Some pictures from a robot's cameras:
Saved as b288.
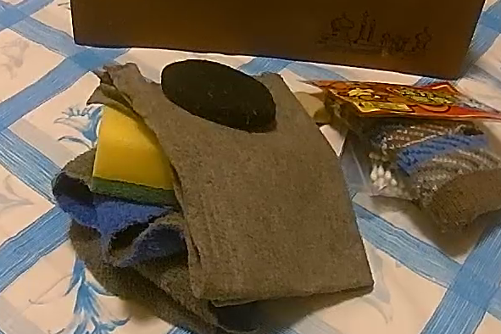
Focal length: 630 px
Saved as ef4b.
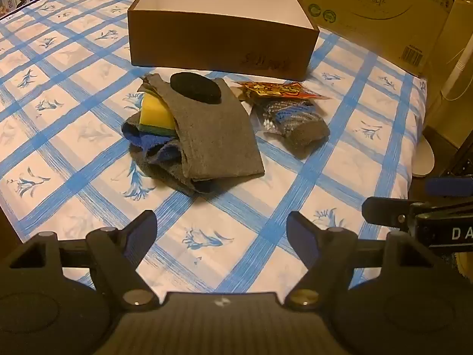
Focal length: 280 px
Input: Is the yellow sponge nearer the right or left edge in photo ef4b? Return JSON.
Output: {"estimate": "left"}
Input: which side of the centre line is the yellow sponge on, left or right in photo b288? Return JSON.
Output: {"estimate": "left"}
